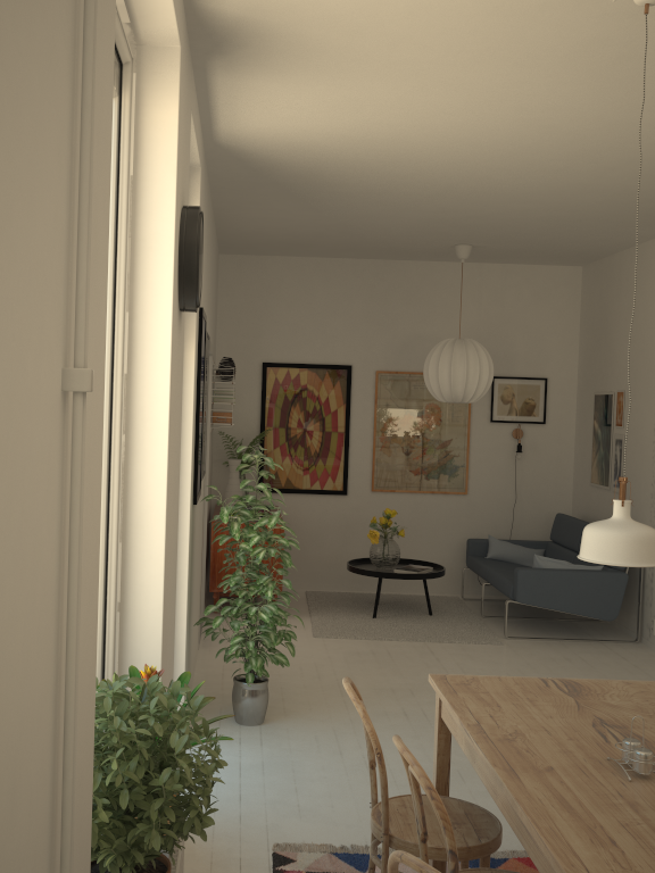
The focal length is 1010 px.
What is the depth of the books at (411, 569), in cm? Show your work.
Edge pixels: (393, 570), (433, 570)
Real size ≈ 31.6 cm
Size in pixels = 433 - 393 = 40 px
Depth = focal length × real size / size in pixels = 1010 × 31.6 / 40 = 797.9 cm
